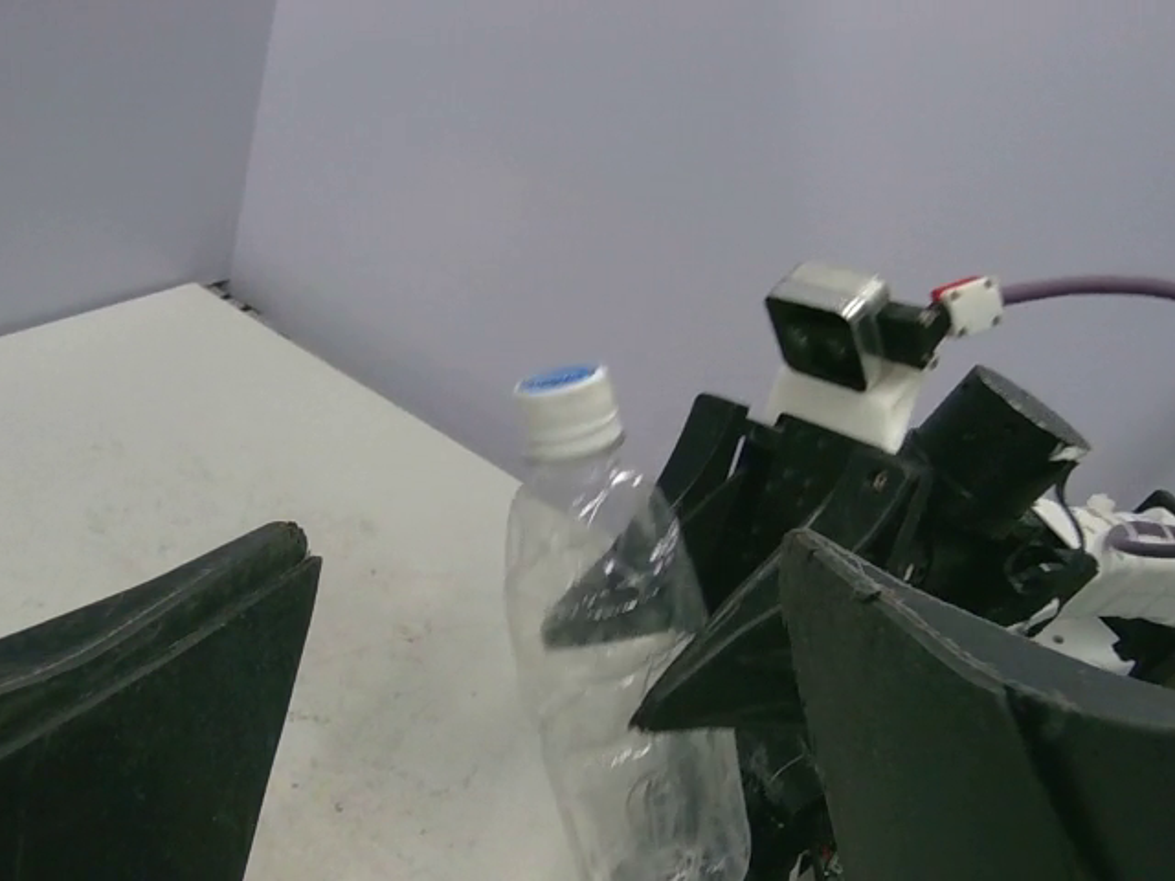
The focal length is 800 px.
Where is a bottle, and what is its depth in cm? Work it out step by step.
Position in the image: (608, 613)
Opposite edges: (514, 654), (706, 612)
Size in the image = sqrt((706 - 514)^2 + (654 - 612)^2) = 197 px
True size ≈ 6.5 cm
Distance = focal length * true size / size in the image = 800 * 6.5 / 197 = 26.4 cm
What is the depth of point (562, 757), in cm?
26.6
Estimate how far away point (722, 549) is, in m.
0.321
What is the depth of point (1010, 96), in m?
0.646
